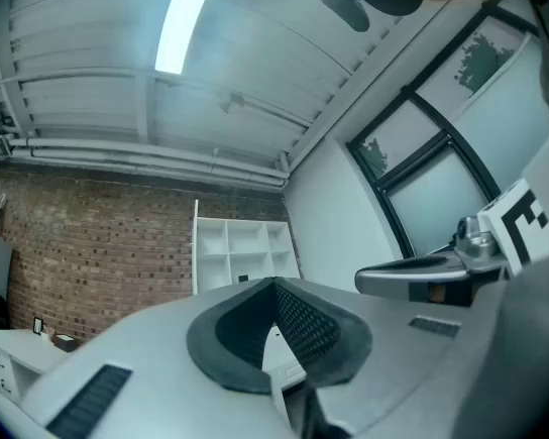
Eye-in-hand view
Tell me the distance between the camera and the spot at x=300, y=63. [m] 0.96 metres.
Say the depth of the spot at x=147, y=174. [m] 1.38 metres.
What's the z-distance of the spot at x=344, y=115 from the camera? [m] 1.34 metres.
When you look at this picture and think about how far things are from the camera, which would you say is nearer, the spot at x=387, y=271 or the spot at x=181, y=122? The spot at x=387, y=271.
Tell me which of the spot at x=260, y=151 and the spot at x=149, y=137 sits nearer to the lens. The spot at x=149, y=137.
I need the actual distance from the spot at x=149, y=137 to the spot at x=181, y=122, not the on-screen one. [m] 0.37 metres.
